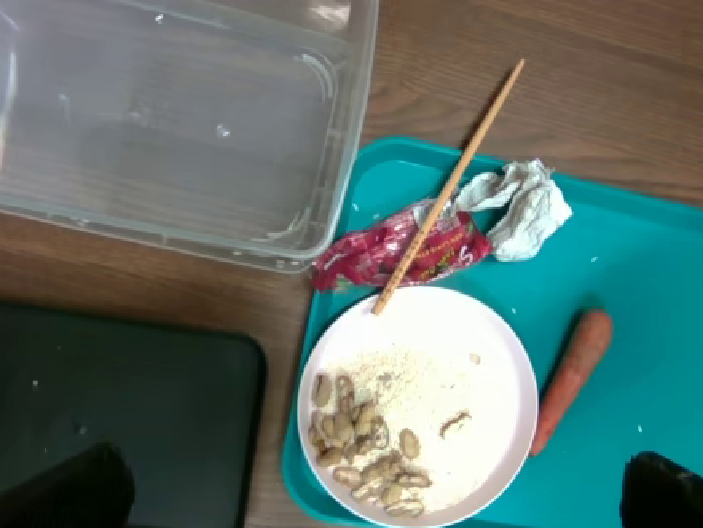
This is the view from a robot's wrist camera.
(1) The white tissue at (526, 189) lands on which side, left or right, if the image is flipped side-to-side?
Solution: left
(2) Would moving the white tissue leftward in the camera view bring it horizontally closer to the red wrapper?
Solution: yes
(3) Wedging a spacer between the carrot and the red wrapper, should it be placed just left or right of the red wrapper in the image?
Solution: right
(4) If the camera rolled a half turn around its lens axis, which side of the image would the carrot be on, left or right?
Solution: left
(5) Rejecting the object shown higher in the frame, which of the white tissue or the carrot would be chosen?
Solution: the carrot
(6) Taking image rows numbered from the bottom, is the row of the carrot minus the row of the white tissue negative or positive?
Solution: negative
